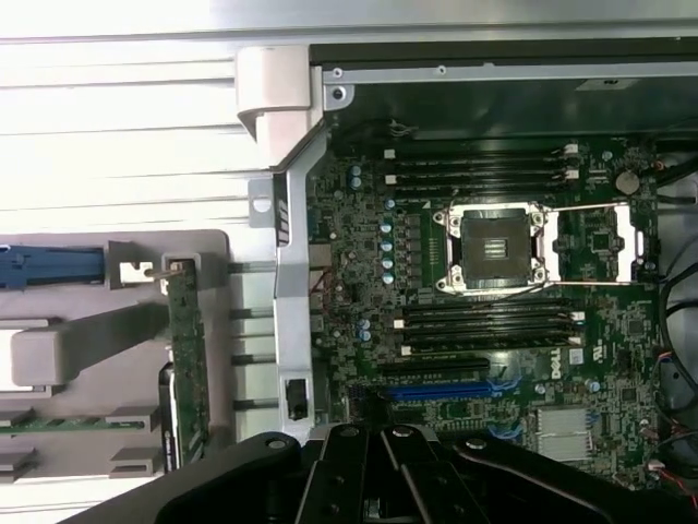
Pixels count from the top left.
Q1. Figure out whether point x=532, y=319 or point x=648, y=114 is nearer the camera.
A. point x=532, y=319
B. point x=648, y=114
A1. B.

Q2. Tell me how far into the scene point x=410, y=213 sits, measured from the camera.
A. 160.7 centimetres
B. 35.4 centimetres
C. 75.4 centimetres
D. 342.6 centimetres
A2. B.

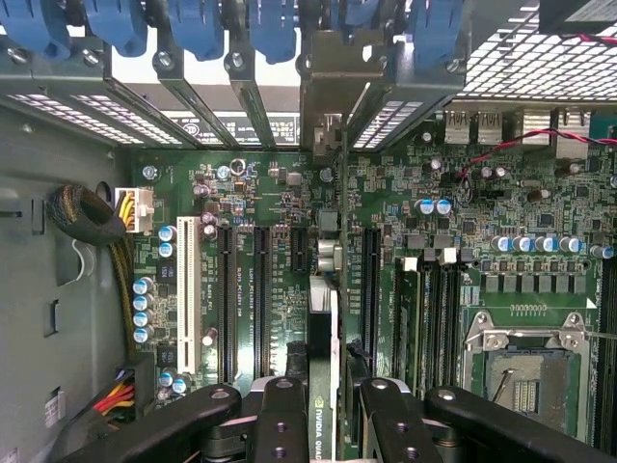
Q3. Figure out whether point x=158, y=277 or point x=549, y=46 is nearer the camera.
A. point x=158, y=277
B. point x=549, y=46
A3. B.

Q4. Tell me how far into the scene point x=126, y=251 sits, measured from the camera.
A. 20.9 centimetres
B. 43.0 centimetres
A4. A.

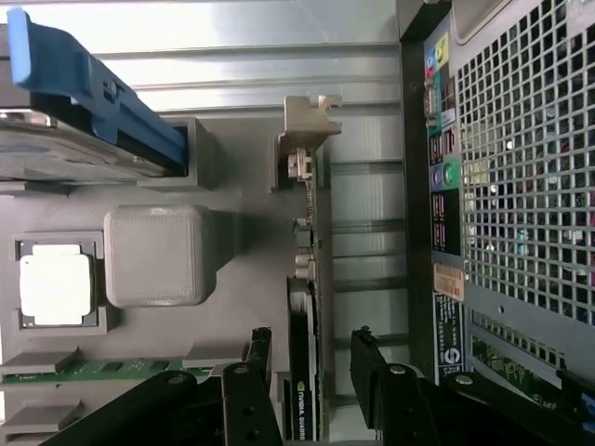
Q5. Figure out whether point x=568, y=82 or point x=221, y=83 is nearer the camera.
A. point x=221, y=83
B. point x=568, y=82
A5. B.

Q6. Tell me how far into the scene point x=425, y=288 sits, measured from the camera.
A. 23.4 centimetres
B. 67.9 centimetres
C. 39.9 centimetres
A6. A.

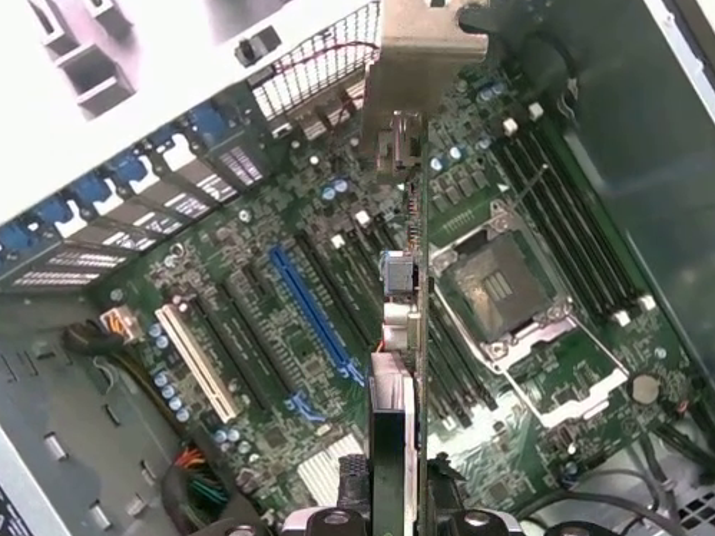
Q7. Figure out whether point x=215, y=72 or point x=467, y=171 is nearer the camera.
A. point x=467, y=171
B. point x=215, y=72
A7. B.

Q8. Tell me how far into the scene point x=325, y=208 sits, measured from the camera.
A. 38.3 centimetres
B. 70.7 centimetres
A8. A.

